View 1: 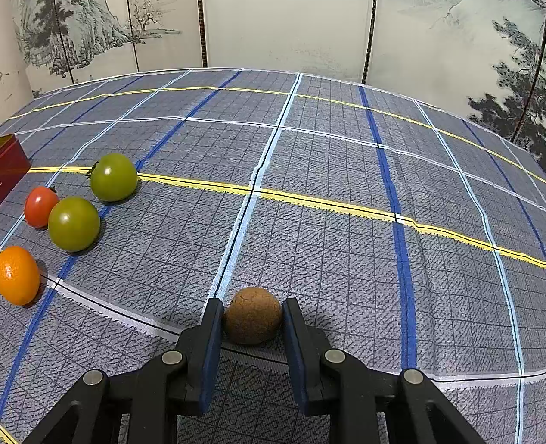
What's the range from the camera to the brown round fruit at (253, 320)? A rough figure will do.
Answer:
4 inches from the camera.
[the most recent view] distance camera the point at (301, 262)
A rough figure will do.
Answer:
Approximately 6 inches.
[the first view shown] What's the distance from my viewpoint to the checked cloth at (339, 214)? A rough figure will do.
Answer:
It's 7 inches away.
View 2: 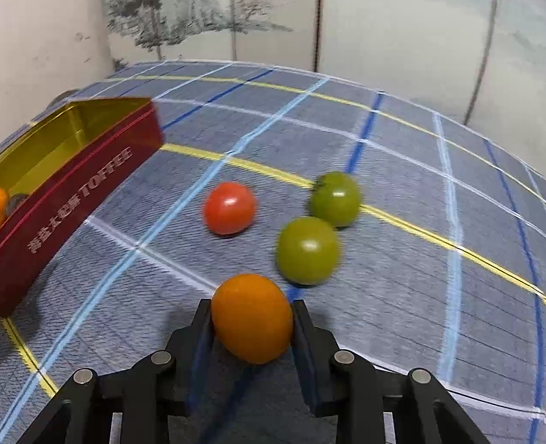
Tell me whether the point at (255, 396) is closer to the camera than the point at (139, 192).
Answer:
yep
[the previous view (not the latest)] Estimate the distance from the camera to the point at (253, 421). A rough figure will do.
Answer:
It's roughly 4 inches from the lens.
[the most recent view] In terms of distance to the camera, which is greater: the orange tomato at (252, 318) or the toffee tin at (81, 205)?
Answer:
The toffee tin, by depth.
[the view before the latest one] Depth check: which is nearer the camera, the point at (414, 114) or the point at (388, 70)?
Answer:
The nearer one is the point at (414, 114).
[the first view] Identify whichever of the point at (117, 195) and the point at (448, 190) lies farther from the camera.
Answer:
the point at (448, 190)
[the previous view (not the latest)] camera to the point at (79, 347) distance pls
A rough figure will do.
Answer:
The point at (79, 347) sits about 4 inches away.
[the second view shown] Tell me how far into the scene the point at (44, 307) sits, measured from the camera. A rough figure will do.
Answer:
5 inches from the camera.
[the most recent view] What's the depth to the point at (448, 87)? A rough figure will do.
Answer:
Around 22 inches.
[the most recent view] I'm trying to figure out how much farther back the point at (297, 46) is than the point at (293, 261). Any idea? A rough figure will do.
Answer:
It's 24 inches deeper.
